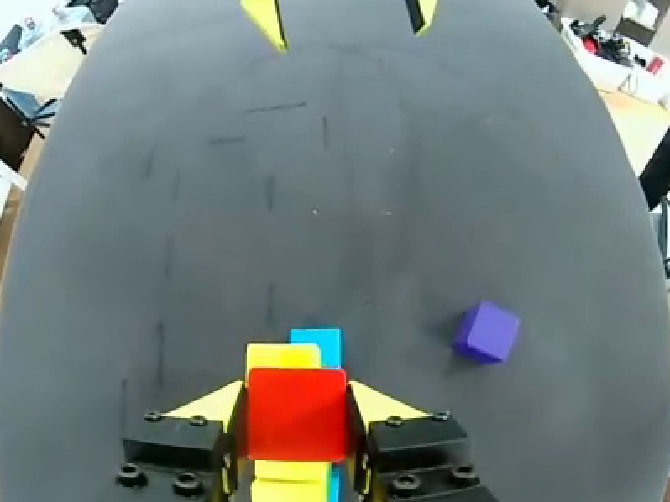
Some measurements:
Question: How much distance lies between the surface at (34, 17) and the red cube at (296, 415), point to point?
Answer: Best guess: 227.4 centimetres.

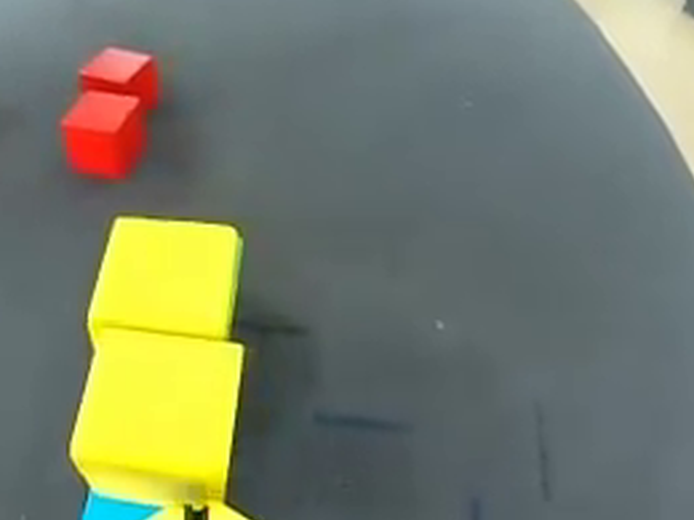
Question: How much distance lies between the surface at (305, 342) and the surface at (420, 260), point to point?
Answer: Best guess: 7.0 centimetres.

